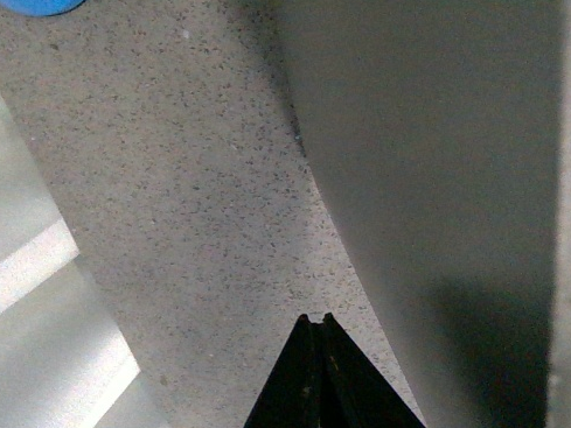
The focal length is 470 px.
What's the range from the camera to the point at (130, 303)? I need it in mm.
Roughly 400mm
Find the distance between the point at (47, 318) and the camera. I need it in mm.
Roughly 386mm
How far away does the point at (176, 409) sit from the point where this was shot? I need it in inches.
Roughly 18.2in
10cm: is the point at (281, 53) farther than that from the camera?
Yes
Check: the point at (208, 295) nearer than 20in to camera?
Yes
